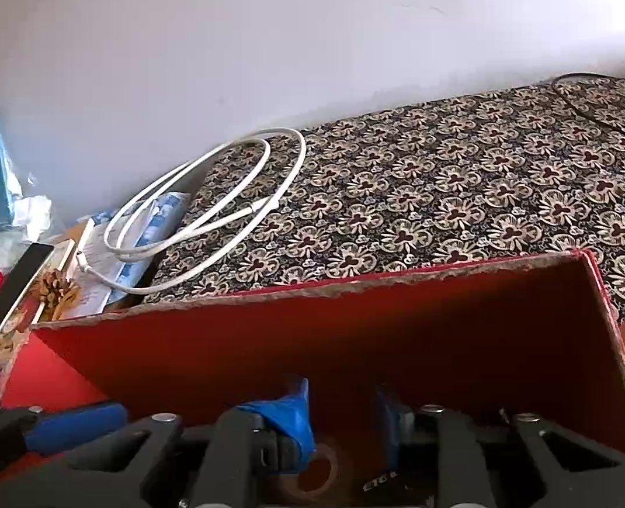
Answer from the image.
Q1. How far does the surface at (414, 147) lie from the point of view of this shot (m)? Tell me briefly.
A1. Estimated at 0.438 meters.

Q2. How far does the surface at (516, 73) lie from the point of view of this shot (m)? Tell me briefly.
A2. Estimated at 0.461 meters.

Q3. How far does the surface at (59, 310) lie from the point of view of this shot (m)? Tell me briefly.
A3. Estimated at 0.473 meters.

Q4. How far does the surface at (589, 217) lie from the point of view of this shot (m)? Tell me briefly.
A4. Estimated at 0.290 meters.

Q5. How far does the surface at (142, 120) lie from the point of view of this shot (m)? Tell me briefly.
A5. Estimated at 0.596 meters.

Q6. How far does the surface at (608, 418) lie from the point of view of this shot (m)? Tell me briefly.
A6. Estimated at 0.104 meters.

